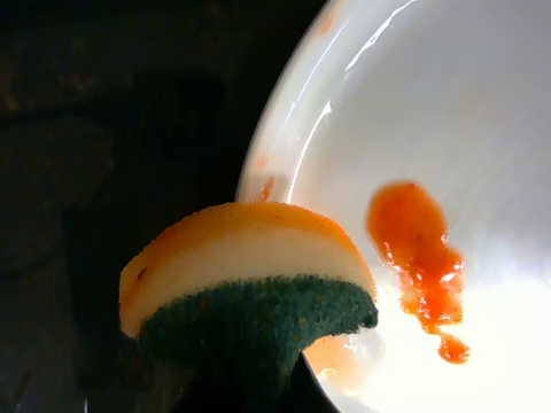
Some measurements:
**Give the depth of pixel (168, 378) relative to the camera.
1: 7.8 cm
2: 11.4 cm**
2

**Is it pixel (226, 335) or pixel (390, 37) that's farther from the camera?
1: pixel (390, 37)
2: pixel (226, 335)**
1

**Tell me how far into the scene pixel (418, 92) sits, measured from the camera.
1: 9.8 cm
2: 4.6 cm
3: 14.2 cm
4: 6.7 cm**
1

